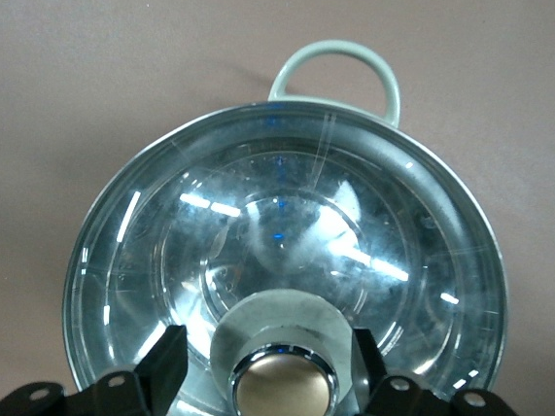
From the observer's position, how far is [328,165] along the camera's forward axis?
0.755ft

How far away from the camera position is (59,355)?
0.350 metres

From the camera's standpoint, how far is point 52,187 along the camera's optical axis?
330 millimetres

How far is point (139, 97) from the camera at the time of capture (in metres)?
0.318

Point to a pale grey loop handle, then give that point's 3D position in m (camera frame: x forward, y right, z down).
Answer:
(335, 62), at (0.310, 0.048, -0.120)

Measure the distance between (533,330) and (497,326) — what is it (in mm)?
193

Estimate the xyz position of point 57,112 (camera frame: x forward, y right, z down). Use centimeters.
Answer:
(32.1, -18.4, -8.0)

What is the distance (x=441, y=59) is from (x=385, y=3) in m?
0.065

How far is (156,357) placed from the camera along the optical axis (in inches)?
5.04

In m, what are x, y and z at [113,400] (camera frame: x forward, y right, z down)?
(0.102, -0.044, 0.052)

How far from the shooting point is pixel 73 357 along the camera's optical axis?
0.198m

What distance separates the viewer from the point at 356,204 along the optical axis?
253 mm

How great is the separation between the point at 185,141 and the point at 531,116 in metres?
0.293

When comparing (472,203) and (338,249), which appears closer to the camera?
(472,203)

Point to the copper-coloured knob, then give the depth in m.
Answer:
(284, 392), 0.146 m

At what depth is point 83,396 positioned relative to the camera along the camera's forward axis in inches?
4.41

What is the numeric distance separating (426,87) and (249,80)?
0.148 m

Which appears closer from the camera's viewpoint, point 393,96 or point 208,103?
point 393,96

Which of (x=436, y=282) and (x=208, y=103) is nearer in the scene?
(x=436, y=282)
